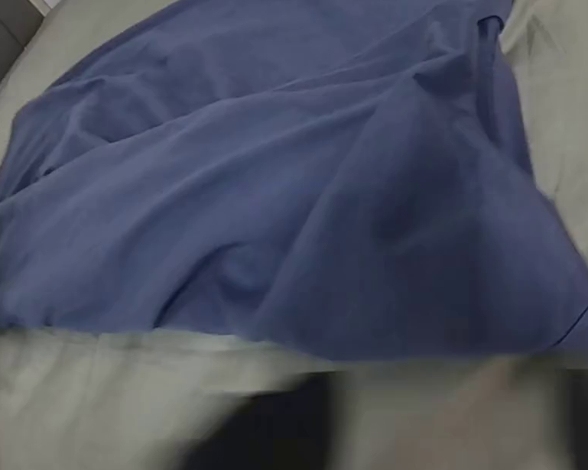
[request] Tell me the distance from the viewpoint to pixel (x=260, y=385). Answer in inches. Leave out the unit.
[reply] 7.2
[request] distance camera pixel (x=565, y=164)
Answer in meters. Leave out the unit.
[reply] 0.150
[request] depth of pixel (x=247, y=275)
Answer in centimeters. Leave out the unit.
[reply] 19.3
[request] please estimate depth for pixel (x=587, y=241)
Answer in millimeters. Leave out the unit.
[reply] 133
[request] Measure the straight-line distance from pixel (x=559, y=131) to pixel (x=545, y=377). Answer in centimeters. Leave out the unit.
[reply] 10.5
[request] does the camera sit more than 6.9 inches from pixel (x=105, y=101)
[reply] Yes.
